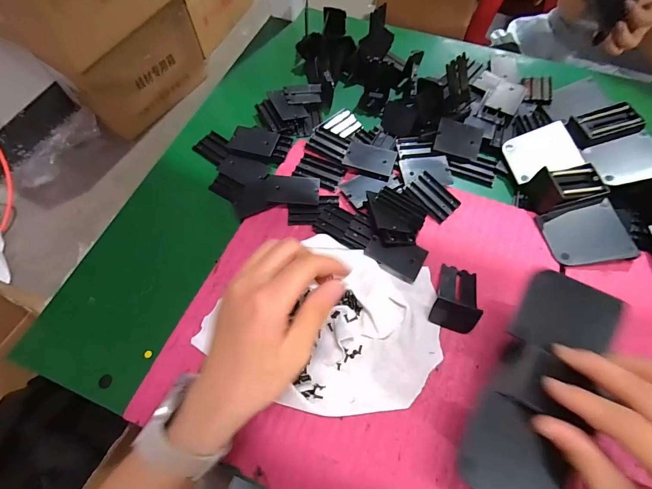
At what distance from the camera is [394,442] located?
10.96 inches

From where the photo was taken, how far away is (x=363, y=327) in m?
0.32

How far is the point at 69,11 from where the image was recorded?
0.89 metres

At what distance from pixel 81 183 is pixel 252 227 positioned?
4.496ft

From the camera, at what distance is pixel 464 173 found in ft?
1.29

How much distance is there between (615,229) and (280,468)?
0.38 metres

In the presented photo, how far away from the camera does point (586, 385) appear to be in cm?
21.1

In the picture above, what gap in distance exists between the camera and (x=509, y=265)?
1.120 feet

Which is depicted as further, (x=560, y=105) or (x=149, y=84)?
(x=149, y=84)

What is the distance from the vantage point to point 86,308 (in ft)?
1.14

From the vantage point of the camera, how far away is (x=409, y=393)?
11.52 inches

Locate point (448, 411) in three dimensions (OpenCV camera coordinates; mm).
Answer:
(102, 138, 287)

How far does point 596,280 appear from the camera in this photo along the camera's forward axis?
0.33 metres

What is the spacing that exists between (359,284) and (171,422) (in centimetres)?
18.1

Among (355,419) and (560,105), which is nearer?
(355,419)

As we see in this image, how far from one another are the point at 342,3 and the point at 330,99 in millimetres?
1794

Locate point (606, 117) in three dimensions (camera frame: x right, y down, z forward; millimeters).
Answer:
(314, -141, 386)

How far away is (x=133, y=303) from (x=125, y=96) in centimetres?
123.5

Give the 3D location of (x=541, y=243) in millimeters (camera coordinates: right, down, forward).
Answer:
(218, -1, 350)

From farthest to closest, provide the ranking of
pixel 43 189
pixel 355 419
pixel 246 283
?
1. pixel 43 189
2. pixel 355 419
3. pixel 246 283

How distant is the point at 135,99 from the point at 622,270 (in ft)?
5.16

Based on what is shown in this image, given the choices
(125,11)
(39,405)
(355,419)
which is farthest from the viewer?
(125,11)

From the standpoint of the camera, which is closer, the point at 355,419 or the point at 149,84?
the point at 355,419
